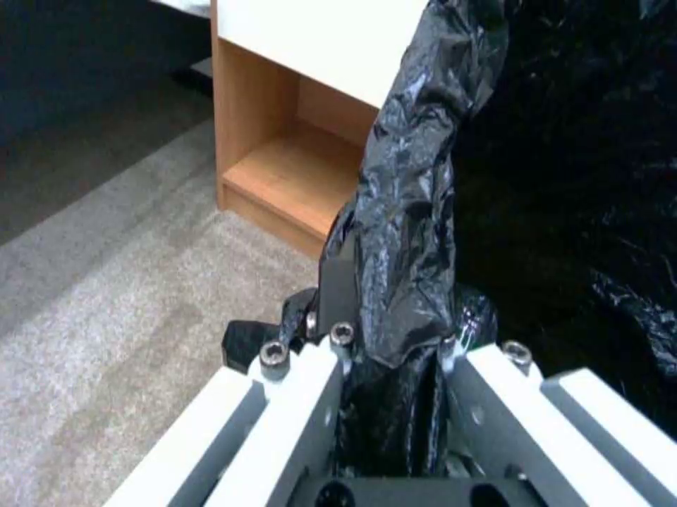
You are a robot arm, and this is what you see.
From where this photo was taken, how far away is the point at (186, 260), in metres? 0.633
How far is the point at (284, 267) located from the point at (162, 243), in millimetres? 232
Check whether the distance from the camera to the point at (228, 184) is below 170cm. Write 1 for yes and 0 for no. 1
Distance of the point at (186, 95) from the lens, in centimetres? 101.5
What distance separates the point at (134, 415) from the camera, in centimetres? 45.5
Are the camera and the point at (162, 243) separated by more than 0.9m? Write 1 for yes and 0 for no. 0
